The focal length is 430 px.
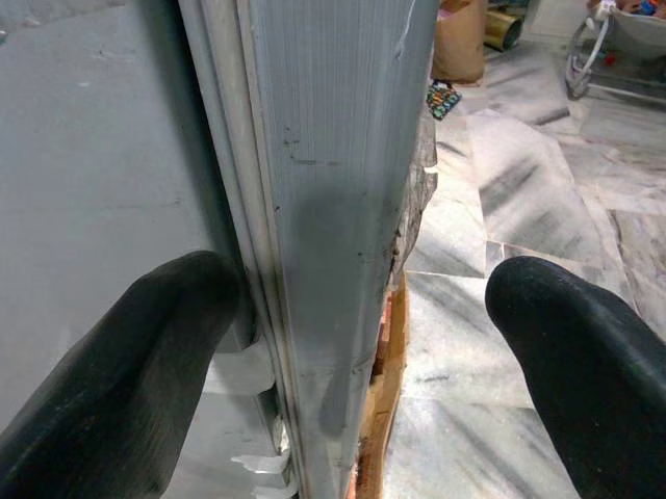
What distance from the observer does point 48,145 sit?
84mm

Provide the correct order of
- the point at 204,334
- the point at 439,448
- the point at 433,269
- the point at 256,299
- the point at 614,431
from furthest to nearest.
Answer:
the point at 433,269, the point at 439,448, the point at 256,299, the point at 204,334, the point at 614,431

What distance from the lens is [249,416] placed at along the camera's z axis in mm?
179

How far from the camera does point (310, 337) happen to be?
12.6 cm

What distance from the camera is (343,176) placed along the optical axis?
8.3 cm

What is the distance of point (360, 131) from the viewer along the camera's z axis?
0.077 m

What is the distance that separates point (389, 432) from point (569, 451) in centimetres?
75.2

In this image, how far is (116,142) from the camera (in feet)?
0.267

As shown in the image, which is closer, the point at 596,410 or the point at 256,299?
the point at 596,410

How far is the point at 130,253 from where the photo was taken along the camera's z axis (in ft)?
0.339

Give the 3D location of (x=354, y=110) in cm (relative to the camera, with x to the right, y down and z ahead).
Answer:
(0.3, -2.4, 7.4)

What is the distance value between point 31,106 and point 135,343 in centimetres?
5.2

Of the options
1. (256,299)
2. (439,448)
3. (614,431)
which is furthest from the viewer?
(439,448)

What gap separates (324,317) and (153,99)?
6.8 cm

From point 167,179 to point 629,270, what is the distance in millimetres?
1218

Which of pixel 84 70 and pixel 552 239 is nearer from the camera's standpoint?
pixel 84 70

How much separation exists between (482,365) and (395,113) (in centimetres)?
87.5

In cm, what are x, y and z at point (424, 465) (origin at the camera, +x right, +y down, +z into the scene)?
(15.6, 37.6, 73.6)

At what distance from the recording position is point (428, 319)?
92.4 cm

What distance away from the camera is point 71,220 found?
0.096 meters

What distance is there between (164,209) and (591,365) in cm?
8.6

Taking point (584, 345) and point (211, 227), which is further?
point (211, 227)

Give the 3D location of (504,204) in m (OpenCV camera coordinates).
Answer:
(0.472, -0.125, 1.179)
